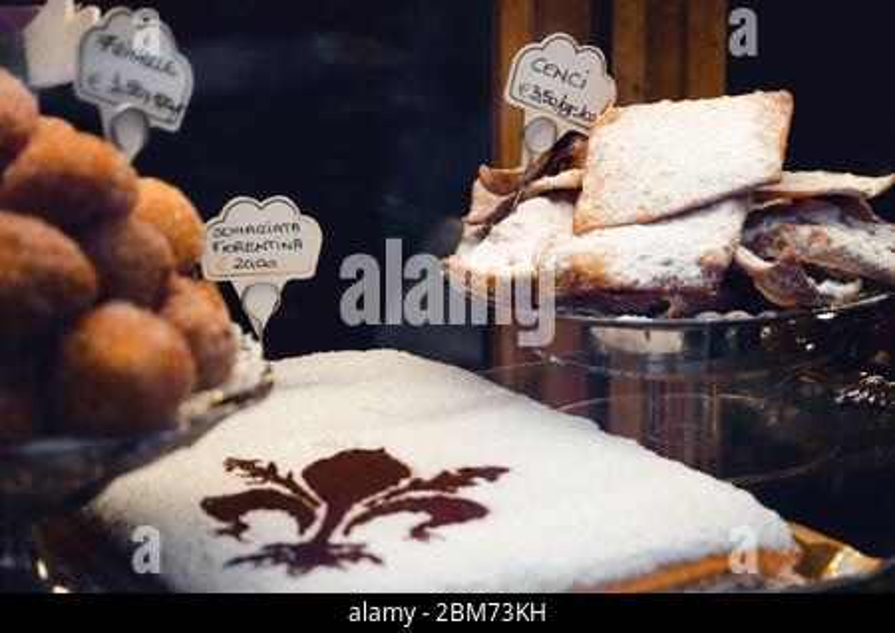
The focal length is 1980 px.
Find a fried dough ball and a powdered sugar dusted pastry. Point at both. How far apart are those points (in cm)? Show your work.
Fried dough ball: pixel (122, 373), depth ~ 83.0 cm
Powdered sugar dusted pastry: pixel (424, 494), depth ~ 97.7 cm
Offset in the image plane ~ 14.1 cm
Depth offset = 97.7 - 83.0 = 14.7 cm
Total distance = sqrt(offset in the image plane**2 + depth offset**2) = sqrt(14.1**2 + 14.7**2) = 20.4 cm
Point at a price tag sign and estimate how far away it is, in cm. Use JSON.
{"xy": [134, 74], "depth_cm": 92.1}
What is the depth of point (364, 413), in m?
1.11
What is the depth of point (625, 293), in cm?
112.1
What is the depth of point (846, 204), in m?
1.18
